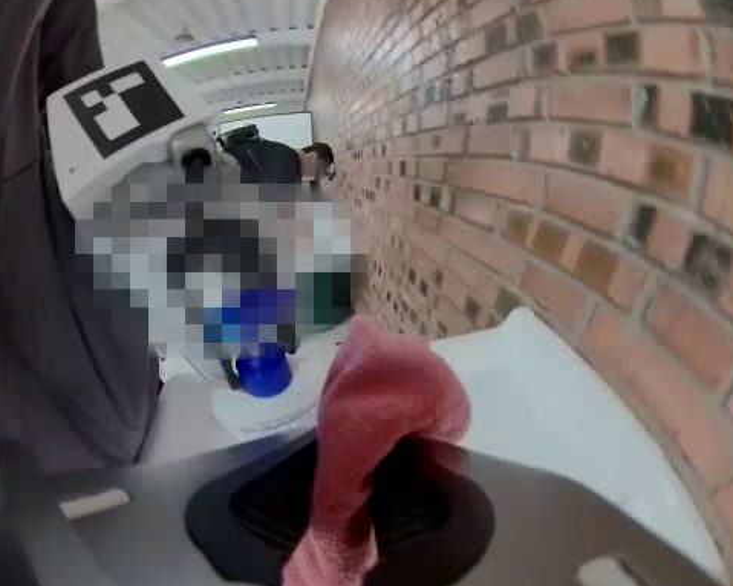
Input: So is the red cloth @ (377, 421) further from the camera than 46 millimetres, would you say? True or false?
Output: True
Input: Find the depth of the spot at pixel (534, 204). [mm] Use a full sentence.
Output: The camera's distance to the spot at pixel (534, 204) comes out to 292 millimetres.
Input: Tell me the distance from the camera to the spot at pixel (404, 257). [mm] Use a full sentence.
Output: The spot at pixel (404, 257) appears at a camera distance of 766 millimetres.
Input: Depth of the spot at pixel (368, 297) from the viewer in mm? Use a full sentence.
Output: The spot at pixel (368, 297) has a depth from the camera of 1290 millimetres.
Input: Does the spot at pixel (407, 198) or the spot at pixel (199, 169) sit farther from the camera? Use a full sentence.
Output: For the spot at pixel (407, 198) versus the spot at pixel (199, 169), the deeper object is the spot at pixel (407, 198).
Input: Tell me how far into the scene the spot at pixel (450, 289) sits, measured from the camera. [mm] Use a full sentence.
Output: The image puts the spot at pixel (450, 289) at a depth of 531 millimetres.
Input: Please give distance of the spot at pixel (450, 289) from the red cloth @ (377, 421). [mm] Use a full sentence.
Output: The 3D distance between the spot at pixel (450, 289) and the red cloth @ (377, 421) comes to 502 millimetres.
